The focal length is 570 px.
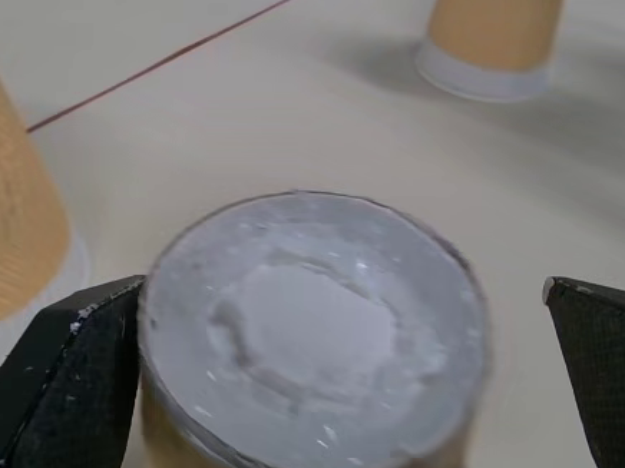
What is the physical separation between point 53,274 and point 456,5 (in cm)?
22.0

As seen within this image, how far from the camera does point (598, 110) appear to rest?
293 mm

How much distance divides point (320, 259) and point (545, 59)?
0.252 m

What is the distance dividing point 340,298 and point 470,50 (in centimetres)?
23.3

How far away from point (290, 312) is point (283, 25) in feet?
0.935

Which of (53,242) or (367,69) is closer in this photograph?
(53,242)

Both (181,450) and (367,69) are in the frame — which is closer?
(181,450)

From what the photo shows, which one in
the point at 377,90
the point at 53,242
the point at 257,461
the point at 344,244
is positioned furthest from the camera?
the point at 377,90

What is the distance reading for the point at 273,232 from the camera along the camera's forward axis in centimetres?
8.9

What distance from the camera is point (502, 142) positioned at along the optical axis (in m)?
0.264

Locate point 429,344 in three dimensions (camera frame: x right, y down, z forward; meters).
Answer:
(0.016, 0.015, 0.077)

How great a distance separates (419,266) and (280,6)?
0.303 m

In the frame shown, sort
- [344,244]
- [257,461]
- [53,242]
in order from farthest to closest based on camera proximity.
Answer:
[53,242] > [344,244] > [257,461]

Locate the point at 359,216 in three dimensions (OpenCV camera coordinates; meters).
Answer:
(0.007, -0.003, 0.090)

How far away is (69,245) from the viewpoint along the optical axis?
18.2cm

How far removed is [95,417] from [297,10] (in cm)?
31.8

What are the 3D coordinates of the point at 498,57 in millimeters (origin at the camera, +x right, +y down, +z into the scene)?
(89, -85, 278)

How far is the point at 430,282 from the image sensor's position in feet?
0.272

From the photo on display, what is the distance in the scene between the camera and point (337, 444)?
0.066 meters

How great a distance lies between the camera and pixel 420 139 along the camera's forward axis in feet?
0.854

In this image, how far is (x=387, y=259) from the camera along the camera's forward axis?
0.086 metres

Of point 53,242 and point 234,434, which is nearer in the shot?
point 234,434

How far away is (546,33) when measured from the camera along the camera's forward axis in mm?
280
